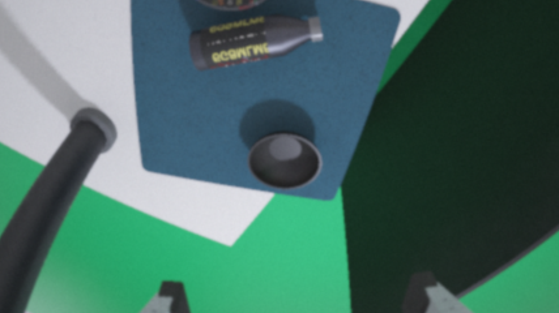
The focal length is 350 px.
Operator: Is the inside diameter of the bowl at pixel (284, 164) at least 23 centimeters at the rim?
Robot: No
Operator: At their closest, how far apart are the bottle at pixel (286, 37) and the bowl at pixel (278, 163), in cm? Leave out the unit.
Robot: 12
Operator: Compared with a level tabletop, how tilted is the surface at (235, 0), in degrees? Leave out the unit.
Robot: 62
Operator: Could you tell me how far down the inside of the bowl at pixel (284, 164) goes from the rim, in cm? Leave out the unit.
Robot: 4
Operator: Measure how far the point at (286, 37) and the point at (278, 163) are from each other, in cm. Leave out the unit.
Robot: 25
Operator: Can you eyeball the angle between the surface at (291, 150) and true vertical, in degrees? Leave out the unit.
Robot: 89
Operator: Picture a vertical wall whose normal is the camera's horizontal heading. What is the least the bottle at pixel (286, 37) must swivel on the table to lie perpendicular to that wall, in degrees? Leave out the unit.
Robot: 75
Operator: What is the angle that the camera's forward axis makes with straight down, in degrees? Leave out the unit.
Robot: 41
